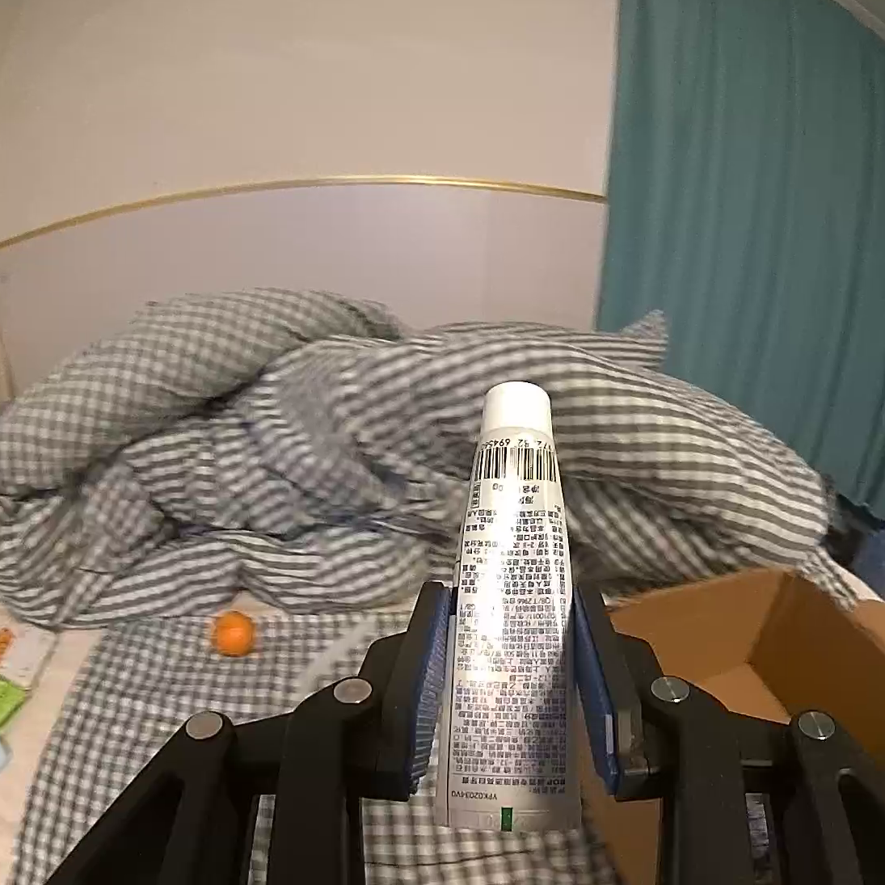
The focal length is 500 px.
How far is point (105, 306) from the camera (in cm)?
104.4
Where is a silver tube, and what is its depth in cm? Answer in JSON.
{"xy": [515, 605], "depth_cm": 11.2}
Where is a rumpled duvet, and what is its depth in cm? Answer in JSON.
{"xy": [301, 452], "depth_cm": 51.4}
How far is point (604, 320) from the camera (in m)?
1.513
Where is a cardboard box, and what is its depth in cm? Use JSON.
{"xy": [777, 670], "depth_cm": 47.5}
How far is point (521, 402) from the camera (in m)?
0.141
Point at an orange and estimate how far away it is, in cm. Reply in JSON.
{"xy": [233, 634], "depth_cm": 49.9}
